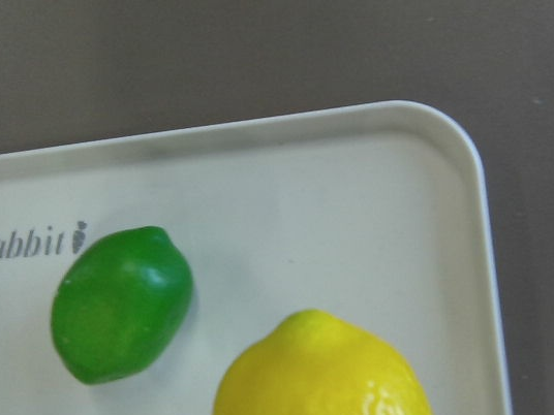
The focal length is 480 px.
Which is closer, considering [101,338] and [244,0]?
[101,338]

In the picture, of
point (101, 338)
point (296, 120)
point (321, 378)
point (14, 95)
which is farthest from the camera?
point (14, 95)

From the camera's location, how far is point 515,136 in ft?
0.637

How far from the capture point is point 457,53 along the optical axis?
20.2 centimetres

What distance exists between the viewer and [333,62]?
0.217m

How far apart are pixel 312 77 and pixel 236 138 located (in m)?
0.045

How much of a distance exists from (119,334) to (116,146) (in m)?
0.093

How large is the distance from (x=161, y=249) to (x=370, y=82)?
0.383 ft

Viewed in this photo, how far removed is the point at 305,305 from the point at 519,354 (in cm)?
9.1

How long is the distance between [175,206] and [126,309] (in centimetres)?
6.1

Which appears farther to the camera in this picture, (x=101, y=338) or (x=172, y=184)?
(x=172, y=184)

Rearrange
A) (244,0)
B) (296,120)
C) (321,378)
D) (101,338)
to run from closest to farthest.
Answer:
(321,378), (101,338), (296,120), (244,0)

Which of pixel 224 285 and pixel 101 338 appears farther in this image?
pixel 224 285

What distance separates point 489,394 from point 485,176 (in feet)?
0.293

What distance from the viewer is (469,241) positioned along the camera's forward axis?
7.68 inches

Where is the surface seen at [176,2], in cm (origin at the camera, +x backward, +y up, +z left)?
(-23.9, 10.1, 5.0)

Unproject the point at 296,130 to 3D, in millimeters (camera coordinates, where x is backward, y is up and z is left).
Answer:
(-213, 34, -9)

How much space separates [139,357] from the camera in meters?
0.192

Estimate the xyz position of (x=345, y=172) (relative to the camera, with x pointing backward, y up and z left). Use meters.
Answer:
(-0.212, 0.015, -0.031)

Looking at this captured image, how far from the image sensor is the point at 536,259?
7.50 inches

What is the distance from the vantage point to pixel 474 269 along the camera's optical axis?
0.194m

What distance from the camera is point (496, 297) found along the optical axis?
182 mm

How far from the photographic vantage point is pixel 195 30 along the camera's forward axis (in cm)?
23.5
